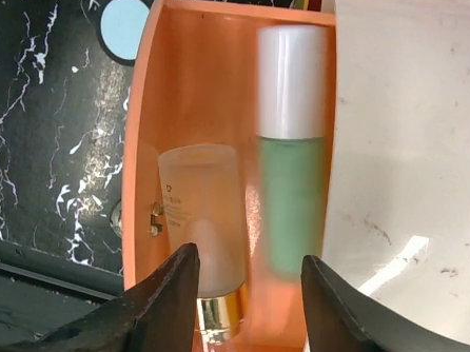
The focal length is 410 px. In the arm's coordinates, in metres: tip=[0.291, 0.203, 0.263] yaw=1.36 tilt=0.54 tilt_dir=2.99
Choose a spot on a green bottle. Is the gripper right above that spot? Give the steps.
Green bottle: at (291, 66)
Going straight down, the gripper lands at: (251, 219)
Gap right in the picture: about 0.017 m
Gap up in the picture: about 0.067 m
Picture right, in the arm's axes = (cos(yaw), sin(yaw)) = (cos(1.36), sin(1.36)) = (0.209, 0.978)
Picture up, in the arm's axes = (-sin(yaw), cos(yaw)) = (-0.978, 0.209)
Move = gap right * picture right + gap up * picture up = 0.017 * (0.209, 0.978) + 0.067 * (-0.978, 0.209) = (-0.062, 0.031) m
Goal = tip + move = (0.291, 0.203) + (-0.062, 0.031) = (0.229, 0.234) m
Distance to move = sqrt((-0.062)^2 + 0.031^2) = 0.069 m
Lined up (within 0.02 m)? 0.069 >= 0.02, so no
